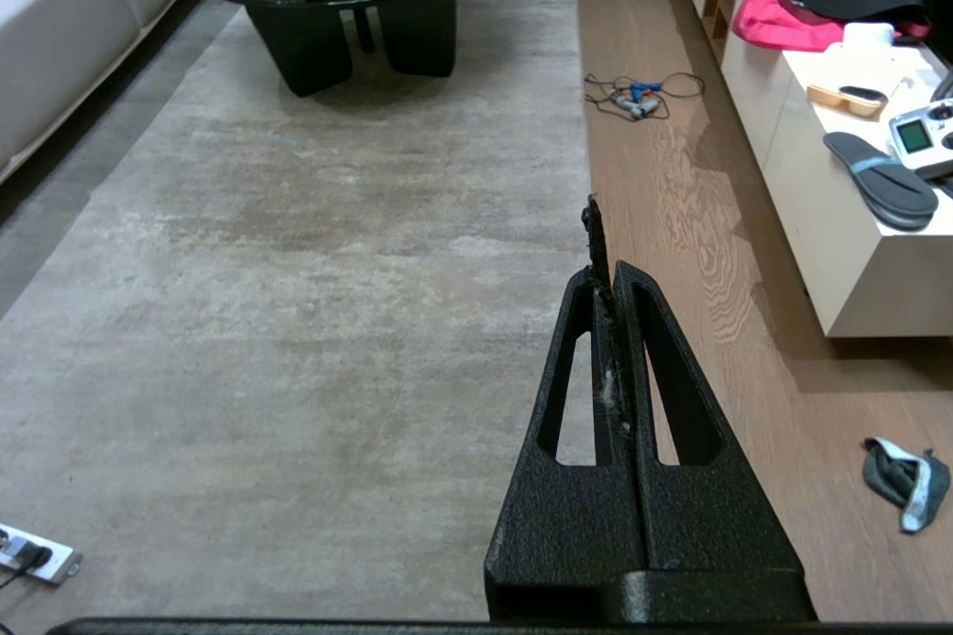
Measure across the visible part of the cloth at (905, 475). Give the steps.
True size ≈ 12.7 cm
Opposite edges: (880, 495), (934, 455)
Apparent size = √((934 - 880)² + (495 - 455)²) = 67 px
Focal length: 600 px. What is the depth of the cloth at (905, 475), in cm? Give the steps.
Distance = focal length · true size / apparent size = 600 · 12.7 / 67 = 113.7 cm
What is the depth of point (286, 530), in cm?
108.8
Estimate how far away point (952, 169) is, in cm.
109.6
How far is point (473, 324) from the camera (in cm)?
140.1
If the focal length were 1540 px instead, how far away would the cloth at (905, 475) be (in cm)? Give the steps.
Distance = focal length · true size / apparent size = 1540 · 12.7 / 67 = 291.9 cm
